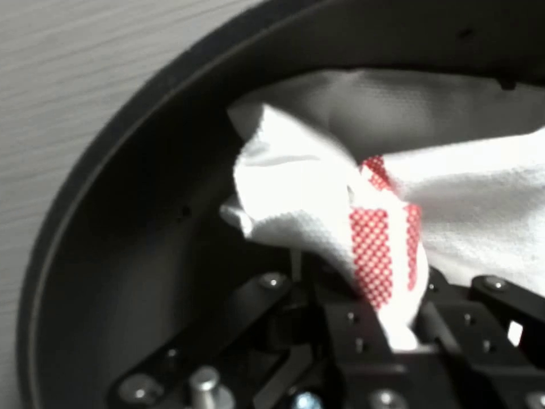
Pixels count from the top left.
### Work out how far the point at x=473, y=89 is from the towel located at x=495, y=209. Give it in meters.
0.044 meters

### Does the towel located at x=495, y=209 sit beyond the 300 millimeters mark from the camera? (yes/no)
no

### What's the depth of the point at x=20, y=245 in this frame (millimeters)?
196 millimeters

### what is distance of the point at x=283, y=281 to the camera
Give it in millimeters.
120 millimeters

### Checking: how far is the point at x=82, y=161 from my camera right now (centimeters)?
17.4 centimeters

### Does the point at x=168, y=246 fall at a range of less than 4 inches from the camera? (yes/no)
no

